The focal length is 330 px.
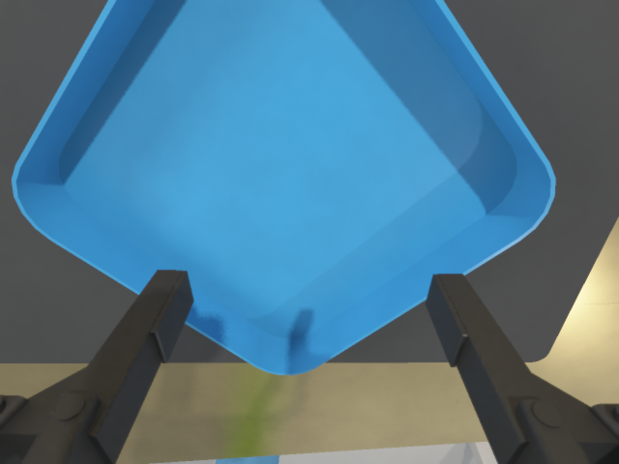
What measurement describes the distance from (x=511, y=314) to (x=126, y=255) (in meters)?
0.29

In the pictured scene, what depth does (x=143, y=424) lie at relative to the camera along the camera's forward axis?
0.35 metres

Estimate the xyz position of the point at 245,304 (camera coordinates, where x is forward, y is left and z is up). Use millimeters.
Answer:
(259, 50, -56)

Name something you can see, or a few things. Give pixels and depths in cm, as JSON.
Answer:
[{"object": "tray", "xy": [283, 164], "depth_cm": 20.1}]

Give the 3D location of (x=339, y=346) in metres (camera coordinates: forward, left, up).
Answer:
(0.238, -0.022, -0.082)

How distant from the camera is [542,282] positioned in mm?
247

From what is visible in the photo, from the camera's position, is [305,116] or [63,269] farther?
[63,269]

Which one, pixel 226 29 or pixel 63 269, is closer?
pixel 226 29

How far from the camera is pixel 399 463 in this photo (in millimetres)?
1826

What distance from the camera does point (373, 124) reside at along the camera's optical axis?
7.38 inches

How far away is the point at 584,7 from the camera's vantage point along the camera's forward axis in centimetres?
16.1

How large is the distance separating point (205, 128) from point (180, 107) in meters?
0.02

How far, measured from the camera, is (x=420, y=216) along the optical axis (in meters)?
0.22

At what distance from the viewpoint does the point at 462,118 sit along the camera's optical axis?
18.5 cm

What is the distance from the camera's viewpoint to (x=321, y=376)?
1.011 feet

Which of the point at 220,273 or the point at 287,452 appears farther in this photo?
the point at 287,452

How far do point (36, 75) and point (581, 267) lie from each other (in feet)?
1.20

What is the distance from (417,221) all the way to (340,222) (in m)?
0.05
